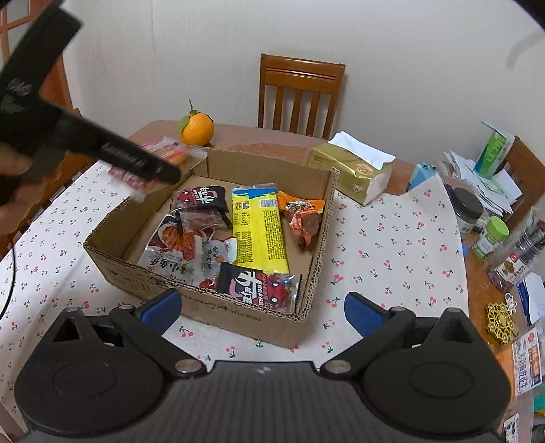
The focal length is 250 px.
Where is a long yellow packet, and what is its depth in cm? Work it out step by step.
Pixel: (256, 216)
Edges: (233, 234), (281, 228)
Size in pixels = √((281 - 233)² + (234 - 228)²) = 48 px
Real size ≈ 6.2 cm
Depth = focal length · real size / size in pixels = 250 · 6.2 / 48 = 32.3 cm
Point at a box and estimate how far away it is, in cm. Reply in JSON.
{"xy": [114, 239], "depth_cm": 29.0}
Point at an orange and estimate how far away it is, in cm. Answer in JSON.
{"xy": [196, 125], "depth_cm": 50.5}
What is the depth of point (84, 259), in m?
0.318
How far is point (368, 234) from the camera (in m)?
0.377
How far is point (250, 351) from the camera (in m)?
0.252
